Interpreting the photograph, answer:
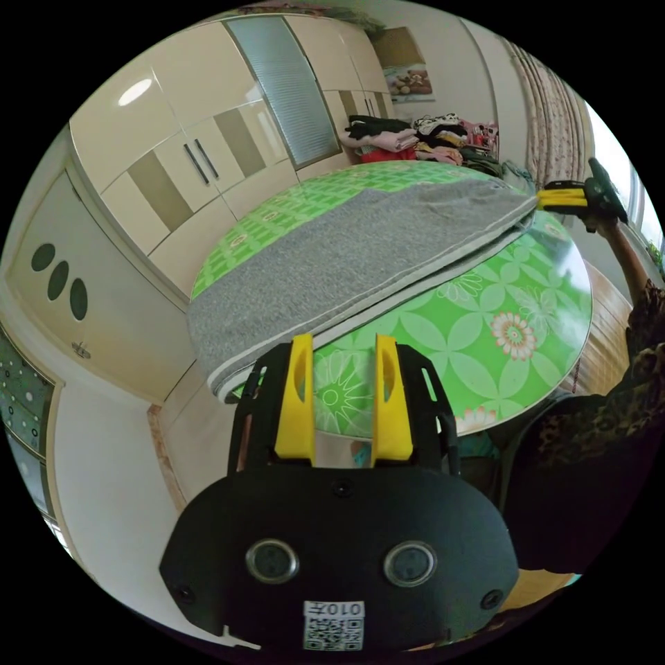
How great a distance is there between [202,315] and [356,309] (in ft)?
1.023

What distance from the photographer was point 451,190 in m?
0.378

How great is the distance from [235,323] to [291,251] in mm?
189

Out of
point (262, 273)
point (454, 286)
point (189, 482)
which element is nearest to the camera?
point (454, 286)

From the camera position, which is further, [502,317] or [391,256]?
[391,256]

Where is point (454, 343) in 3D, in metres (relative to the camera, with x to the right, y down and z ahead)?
(0.137, 0.006, 0.199)

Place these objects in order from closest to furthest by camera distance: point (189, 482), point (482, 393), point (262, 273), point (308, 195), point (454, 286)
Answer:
point (482, 393), point (454, 286), point (262, 273), point (308, 195), point (189, 482)

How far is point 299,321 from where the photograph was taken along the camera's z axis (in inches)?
10.33

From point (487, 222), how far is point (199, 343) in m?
0.618

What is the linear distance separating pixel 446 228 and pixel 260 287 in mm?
368

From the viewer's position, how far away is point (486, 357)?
179 millimetres

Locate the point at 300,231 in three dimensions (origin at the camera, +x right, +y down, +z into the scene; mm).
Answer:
(-81, -252, 418)

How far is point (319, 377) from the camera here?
8.85 inches

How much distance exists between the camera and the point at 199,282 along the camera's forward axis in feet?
1.554

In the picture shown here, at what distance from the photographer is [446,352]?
0.649ft

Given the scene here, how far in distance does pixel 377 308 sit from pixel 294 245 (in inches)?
10.24

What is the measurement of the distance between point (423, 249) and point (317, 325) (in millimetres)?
214

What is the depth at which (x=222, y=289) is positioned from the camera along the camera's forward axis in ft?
1.242

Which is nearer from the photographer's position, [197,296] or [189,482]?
[197,296]

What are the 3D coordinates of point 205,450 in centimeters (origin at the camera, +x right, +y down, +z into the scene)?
(-98.4, 85.1, 113.4)

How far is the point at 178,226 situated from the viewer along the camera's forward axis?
67.8cm

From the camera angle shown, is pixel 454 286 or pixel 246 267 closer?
pixel 454 286

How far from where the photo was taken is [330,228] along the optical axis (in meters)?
0.386
